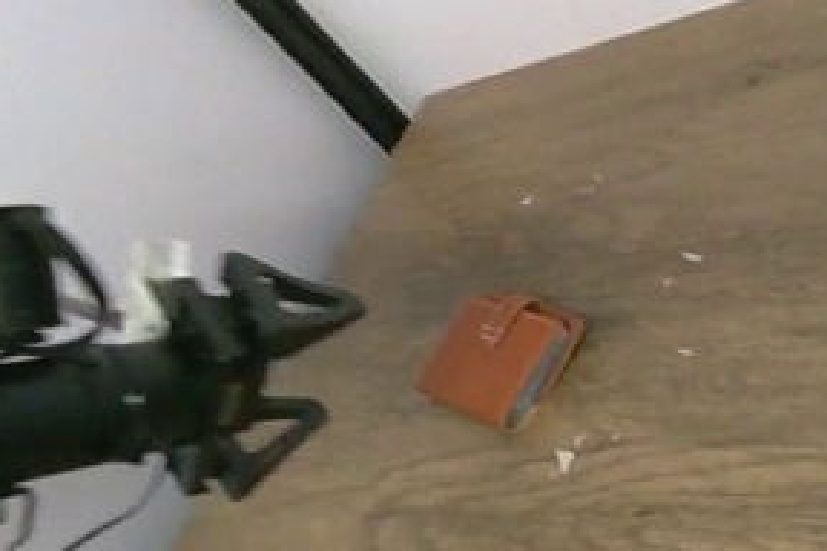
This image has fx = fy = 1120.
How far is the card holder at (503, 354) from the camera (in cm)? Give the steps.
Actual span ≈ 8.1 cm
Opposite edges: (471, 415), (530, 297)
Span in the image = √((530 - 471)² + (415 - 297)²) = 132 px
Depth = focal length × actual span / span in the image = 1120 × 8.1 / 132 = 68.7 cm
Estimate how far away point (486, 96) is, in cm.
94.9
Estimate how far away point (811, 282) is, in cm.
57.5
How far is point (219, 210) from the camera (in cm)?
96.0
